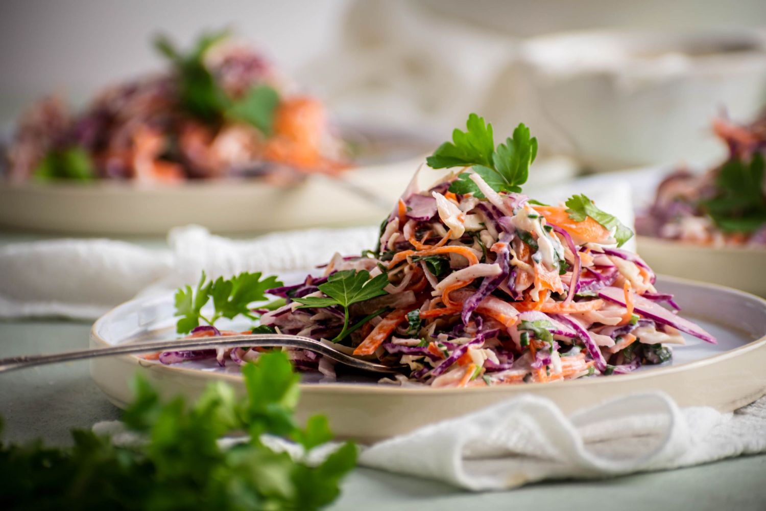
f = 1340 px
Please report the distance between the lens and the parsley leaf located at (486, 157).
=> Somewhere near 50.2cm.
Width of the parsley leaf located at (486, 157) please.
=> About 3.9cm across.
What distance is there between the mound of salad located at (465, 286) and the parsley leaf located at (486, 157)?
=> It comes to 5.5cm.
